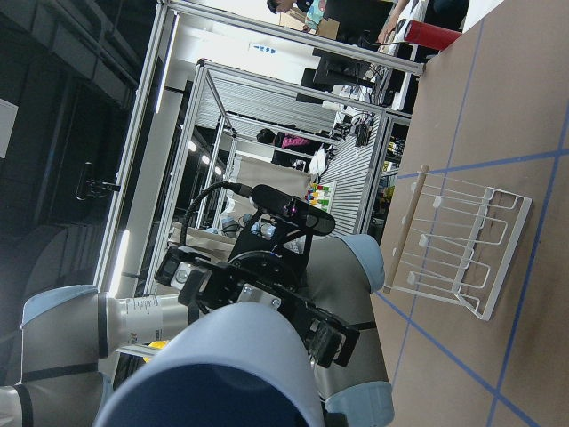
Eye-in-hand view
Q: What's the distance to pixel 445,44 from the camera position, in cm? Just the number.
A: 127.3
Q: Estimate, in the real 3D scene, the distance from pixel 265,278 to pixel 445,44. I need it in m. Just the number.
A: 1.194
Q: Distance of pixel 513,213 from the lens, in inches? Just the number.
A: 28.6
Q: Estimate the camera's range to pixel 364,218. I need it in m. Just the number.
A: 2.070
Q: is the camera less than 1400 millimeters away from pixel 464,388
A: Yes
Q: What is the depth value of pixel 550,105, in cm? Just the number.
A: 69.3
